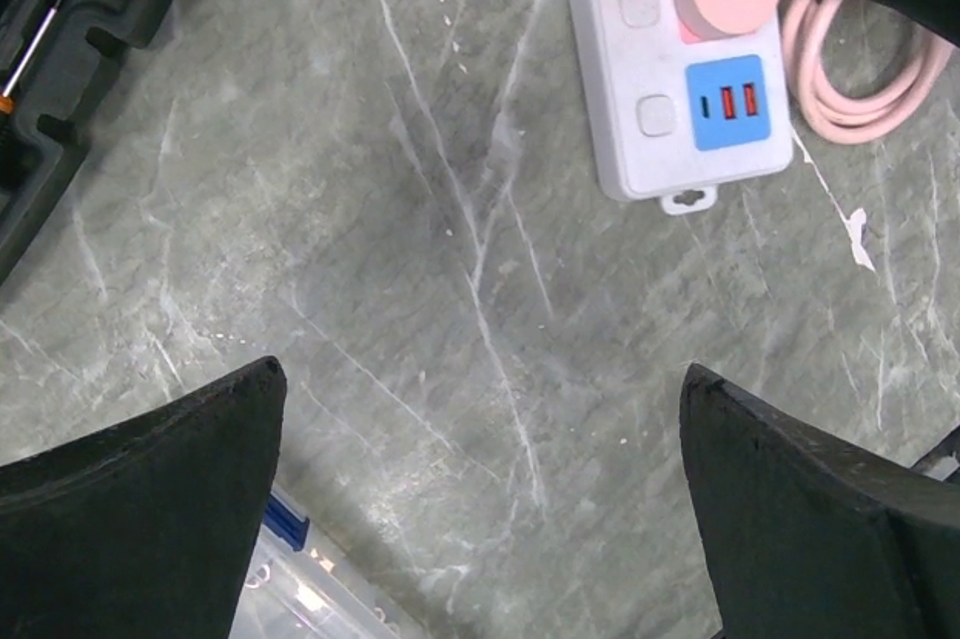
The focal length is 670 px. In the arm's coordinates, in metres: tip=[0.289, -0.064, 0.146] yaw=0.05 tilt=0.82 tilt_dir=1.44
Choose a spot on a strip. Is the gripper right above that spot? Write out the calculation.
Strip: at (660, 70)
Going straight down, the gripper lands at: (432, 308)
Gap right in the image ~ 0.085 m
Gap up in the image ~ 0.097 m
Image right, in the arm's axes = (cos(yaw), sin(yaw)) = (cos(0.05), sin(0.05)) = (0.999, 0.050)
Image up, in the arm's axes = (-sin(yaw), cos(yaw)) = (-0.050, 0.999)
Move = gap right * image right + gap up * image up = 0.085 * (0.999, 0.050) + 0.097 * (-0.050, 0.999) = (0.080, 0.101) m
New position = tip + move = (0.289, -0.064) + (0.080, 0.101) = (0.369, 0.037) m
Distance to move = sqrt(0.080**2 + 0.101**2) = 0.129 m
Lined up (within 0.02 m)? 0.129 >= 0.02, so no
